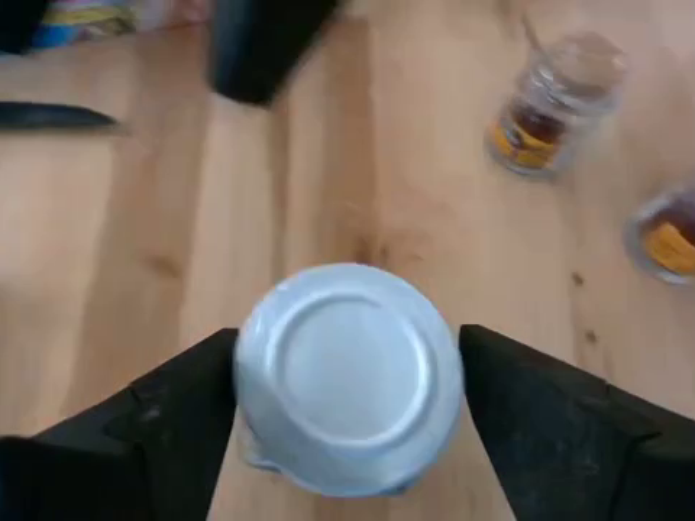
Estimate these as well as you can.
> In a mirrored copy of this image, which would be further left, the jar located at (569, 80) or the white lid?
the jar
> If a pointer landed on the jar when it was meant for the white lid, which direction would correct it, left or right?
left
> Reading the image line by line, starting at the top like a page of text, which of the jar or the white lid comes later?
the white lid
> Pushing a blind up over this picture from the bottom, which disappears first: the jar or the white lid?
the white lid
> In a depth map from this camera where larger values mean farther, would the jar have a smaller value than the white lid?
no
